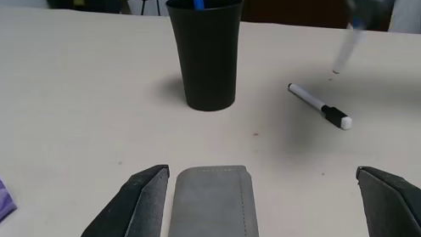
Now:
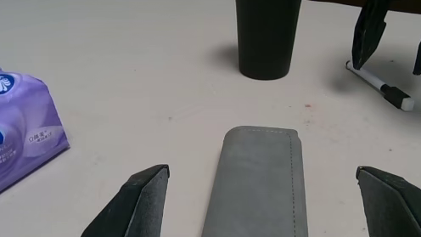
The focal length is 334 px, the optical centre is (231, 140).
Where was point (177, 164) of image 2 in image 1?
hidden
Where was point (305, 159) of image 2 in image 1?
[256, 191]
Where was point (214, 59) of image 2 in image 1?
[161, 94]
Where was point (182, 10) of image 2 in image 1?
[125, 42]
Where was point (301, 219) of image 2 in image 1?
out of view
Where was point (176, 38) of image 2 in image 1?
[121, 74]
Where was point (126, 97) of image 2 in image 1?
[74, 144]
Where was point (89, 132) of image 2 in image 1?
[36, 188]
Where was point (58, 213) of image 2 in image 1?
out of view
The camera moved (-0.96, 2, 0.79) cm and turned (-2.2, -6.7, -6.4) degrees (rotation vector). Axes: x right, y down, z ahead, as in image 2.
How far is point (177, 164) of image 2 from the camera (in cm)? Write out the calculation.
Same point in image 1: hidden, so can't triangulate
Estimated depth ≈ 25.7 cm
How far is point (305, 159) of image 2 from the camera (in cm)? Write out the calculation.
Same point in image 1: (256, 191)
Lens distortion: small
With the camera's turn undone = (256, 191) rotated by (2.2, 6.7, 6.4) degrees = (290, 183)
Shift in y = 183 − 159 = 24 px
Pixels from centre = 183 − 140 = 43 px
Depth = (focal length × move down − pixels from centre × move ahead) ÷ shift = (334 × 2 − 43 × 0.79) ÷ 24 = (668 − 33.97) ÷ 24 = 634.03 ÷ 24 = 26.4 cm
